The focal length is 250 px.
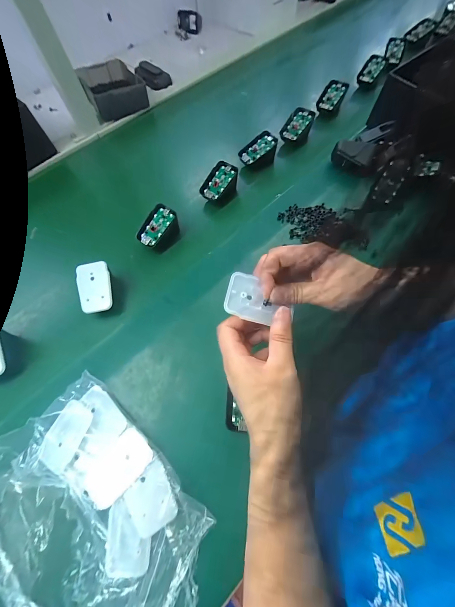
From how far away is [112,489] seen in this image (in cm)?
26.5

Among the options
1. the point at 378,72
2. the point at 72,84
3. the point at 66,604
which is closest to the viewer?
the point at 66,604

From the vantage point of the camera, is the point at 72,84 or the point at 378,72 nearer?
the point at 72,84

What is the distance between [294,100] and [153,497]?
1.40 meters

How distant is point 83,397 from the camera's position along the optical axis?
11.79 inches

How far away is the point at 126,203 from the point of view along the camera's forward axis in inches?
28.34

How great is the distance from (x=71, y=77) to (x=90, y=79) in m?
0.16

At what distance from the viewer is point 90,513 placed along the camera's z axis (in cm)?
25.7

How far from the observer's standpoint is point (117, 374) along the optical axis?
1.057ft

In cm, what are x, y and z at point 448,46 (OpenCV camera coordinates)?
(41.7, -48.5, 47.7)

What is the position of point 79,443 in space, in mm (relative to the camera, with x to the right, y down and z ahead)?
(-164, 155, 279)

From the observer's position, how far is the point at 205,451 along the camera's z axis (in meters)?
0.29

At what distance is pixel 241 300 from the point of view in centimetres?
24.3

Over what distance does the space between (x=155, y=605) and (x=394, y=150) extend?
66.3cm

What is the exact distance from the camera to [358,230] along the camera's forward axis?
40.5 cm

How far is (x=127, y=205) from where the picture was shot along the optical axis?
2.375 ft

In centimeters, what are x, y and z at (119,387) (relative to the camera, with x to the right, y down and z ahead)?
(-13.4, 10.5, 31.4)

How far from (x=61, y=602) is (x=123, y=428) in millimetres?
144

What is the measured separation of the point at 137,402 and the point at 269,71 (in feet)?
3.41

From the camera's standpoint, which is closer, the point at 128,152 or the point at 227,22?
the point at 128,152

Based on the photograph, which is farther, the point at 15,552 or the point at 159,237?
the point at 159,237

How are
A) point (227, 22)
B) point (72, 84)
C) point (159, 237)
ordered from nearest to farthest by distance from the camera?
point (159, 237), point (72, 84), point (227, 22)

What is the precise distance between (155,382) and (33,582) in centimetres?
20.0
